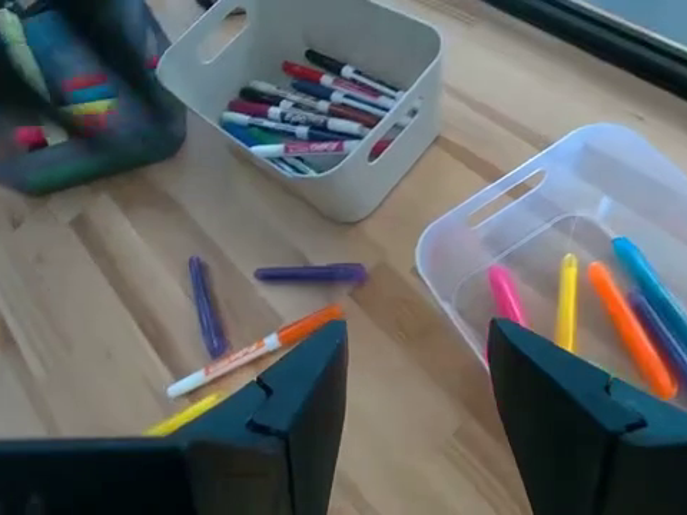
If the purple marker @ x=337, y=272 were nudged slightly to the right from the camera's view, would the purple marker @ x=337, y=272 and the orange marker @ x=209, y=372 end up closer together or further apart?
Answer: further apart
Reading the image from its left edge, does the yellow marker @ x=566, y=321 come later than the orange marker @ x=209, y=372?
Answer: yes
